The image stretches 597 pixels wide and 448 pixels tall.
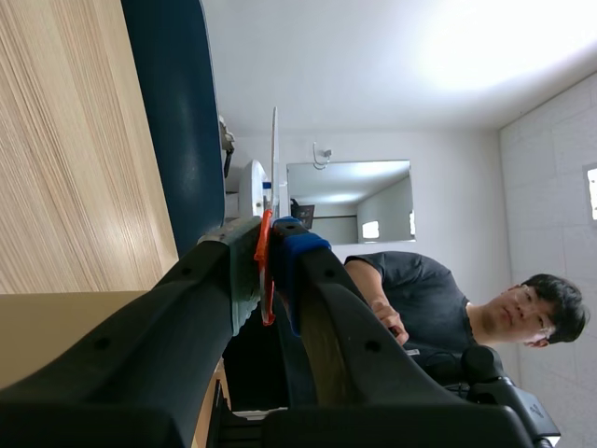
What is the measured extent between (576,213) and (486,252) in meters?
0.777

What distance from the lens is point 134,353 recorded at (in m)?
0.062

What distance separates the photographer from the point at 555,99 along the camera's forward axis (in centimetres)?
231.1

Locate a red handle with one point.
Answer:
(265, 271)

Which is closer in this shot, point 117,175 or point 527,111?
point 117,175

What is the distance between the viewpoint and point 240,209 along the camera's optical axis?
2.582 m

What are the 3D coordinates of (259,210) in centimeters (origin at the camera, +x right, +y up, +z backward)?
(-33.3, 8.5, -274.8)

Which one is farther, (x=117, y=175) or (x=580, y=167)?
(x=580, y=167)

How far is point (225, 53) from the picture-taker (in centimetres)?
183.2

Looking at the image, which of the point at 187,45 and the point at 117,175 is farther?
the point at 187,45

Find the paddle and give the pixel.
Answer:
(275, 159)

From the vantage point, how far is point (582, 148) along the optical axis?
6.963ft

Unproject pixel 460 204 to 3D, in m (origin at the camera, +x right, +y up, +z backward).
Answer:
(1.247, 0.136, -2.908)

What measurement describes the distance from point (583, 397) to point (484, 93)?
77.69 inches

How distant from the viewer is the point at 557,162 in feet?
7.639

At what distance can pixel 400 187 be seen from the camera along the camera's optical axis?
121.64 inches

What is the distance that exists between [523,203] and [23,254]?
3029 millimetres

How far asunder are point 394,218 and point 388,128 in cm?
80.2

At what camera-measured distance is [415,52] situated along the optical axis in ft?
6.063

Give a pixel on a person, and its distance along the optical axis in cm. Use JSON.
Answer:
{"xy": [439, 298], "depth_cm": 111.5}
